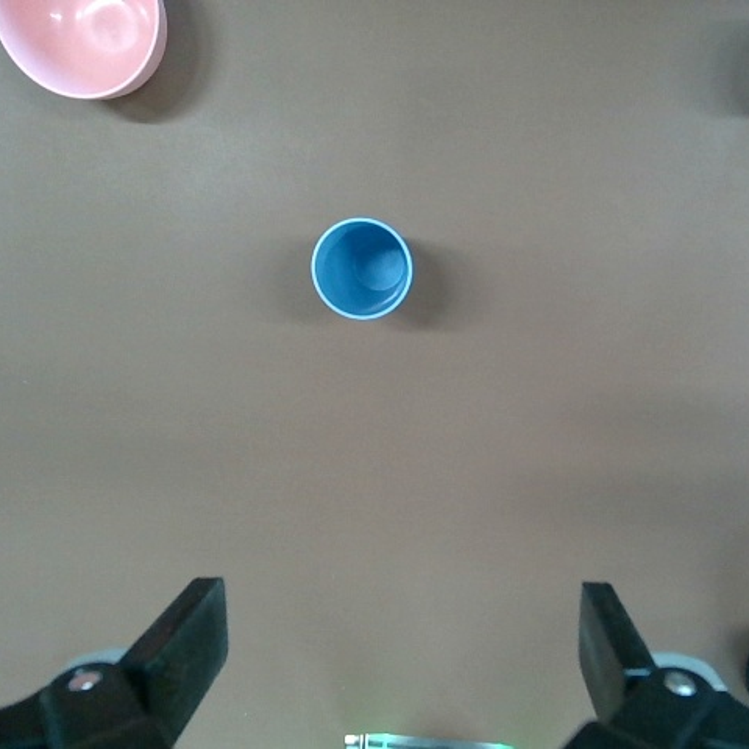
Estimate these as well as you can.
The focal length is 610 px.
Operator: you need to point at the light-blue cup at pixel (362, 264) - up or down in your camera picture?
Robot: up
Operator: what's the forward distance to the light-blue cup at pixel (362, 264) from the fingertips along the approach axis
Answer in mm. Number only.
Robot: 424
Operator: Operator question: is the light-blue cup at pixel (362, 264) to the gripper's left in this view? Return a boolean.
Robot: true
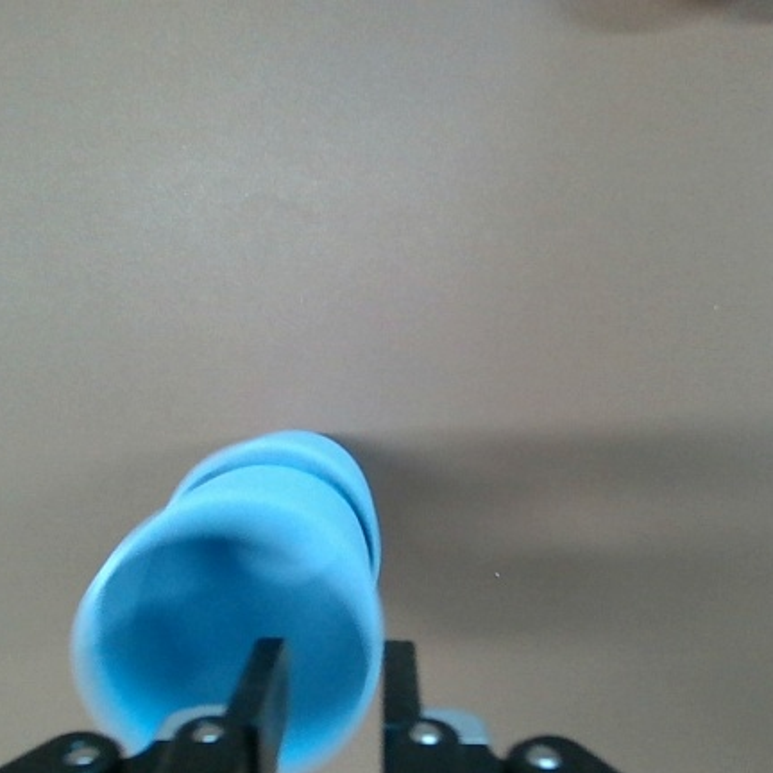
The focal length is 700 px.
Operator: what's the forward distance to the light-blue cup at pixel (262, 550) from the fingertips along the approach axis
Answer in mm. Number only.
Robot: 101
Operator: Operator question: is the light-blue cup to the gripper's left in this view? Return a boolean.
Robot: true
